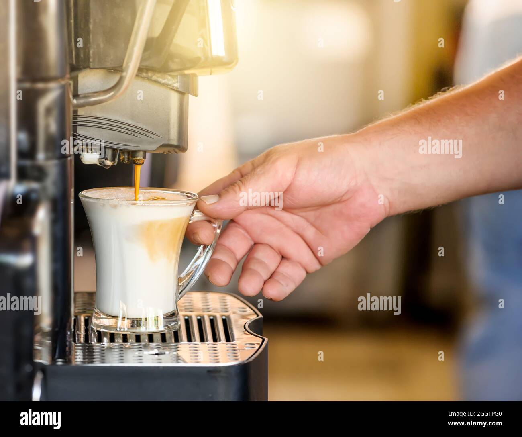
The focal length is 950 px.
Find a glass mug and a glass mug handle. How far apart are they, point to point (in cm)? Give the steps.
Glass mug: pixel (142, 256), depth ≈ 65.7 cm
Glass mug handle: pixel (198, 256), depth ≈ 70.7 cm
Gap across the image ≈ 3.6 cm
Depth gap = 70.7 − 65.7 = 5.0 cm
Total distance = √(gap across the image² + depth gap²) = √(3.6² + 5.0²) = 6.2 cm
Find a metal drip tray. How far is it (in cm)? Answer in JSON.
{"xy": [184, 346], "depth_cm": 63.3}
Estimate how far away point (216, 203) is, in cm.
73.2
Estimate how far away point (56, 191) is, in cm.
57.8
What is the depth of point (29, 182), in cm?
57.0
